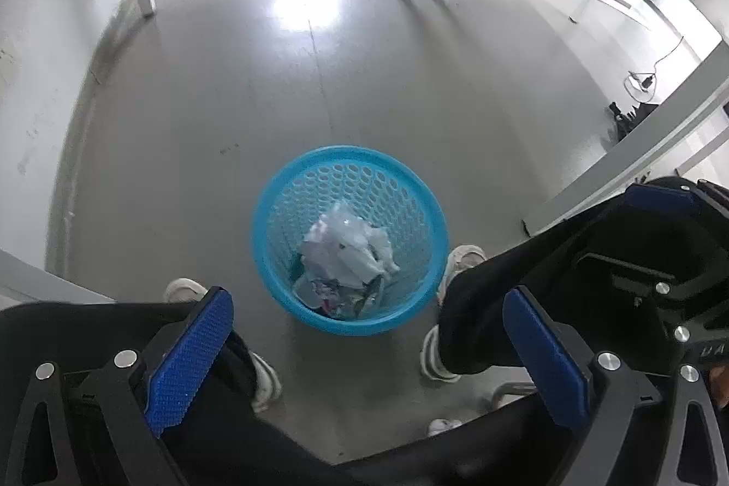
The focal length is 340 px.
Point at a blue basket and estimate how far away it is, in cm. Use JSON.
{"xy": [382, 190], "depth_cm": 55.8}
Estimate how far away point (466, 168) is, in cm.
84.5
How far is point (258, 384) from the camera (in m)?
0.471
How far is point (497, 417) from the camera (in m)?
0.241
